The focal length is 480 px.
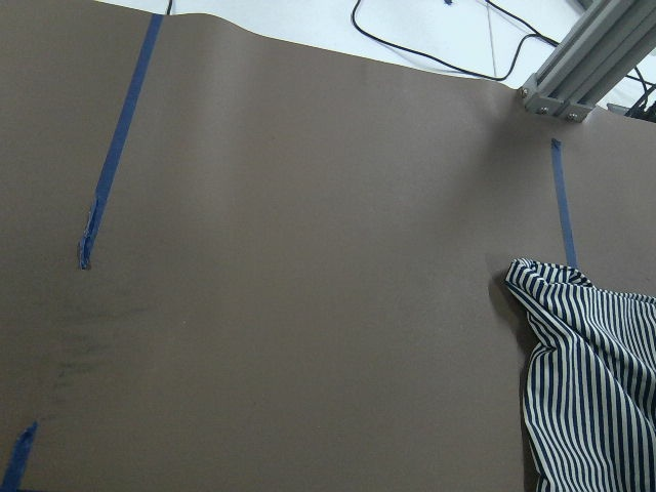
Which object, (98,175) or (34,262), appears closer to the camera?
(34,262)

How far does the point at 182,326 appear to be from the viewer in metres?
0.334

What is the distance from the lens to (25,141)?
365mm

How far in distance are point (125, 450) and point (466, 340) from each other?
0.831ft

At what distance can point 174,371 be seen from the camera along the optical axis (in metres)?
0.321

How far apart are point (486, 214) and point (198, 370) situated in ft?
0.907

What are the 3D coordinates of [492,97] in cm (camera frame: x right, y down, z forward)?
(16.7, -15.4, 48.6)

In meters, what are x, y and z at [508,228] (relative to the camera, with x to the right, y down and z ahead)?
(0.161, -0.019, 0.427)

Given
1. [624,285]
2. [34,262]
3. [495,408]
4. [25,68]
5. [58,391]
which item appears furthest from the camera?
[624,285]

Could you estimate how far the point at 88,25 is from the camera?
0.421 m

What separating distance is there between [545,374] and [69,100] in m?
0.440

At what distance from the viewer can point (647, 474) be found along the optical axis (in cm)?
35.6

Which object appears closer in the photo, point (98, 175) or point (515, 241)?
point (98, 175)

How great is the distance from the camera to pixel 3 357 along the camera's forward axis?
0.304 m

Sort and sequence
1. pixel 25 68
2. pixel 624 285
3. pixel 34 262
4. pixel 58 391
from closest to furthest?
pixel 58 391, pixel 34 262, pixel 25 68, pixel 624 285

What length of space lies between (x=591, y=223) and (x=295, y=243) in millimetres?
284

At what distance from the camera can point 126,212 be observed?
1.178 ft

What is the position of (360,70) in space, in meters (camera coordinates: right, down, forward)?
(0.031, -0.174, 0.465)

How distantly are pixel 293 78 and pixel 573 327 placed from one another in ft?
1.072

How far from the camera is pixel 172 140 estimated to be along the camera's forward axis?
392 millimetres

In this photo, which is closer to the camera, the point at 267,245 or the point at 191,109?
the point at 267,245

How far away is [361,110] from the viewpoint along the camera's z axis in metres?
0.446

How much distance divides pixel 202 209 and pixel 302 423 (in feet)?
0.581
